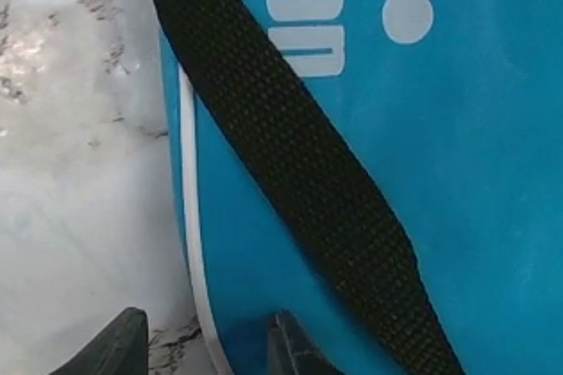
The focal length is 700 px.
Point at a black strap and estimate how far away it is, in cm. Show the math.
Location: (286, 140)
Edge pixels: (246, 172), (328, 118)
Size in the image = √((328 - 246)² + (172 - 118)²) = 98 px
True size ≈ 2.0 cm
Depth = focal length × true size / size in the image = 700 × 2.0 / 98 = 14.3 cm
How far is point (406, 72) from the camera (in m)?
0.136
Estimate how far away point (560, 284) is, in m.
0.150
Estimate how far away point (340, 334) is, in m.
0.151
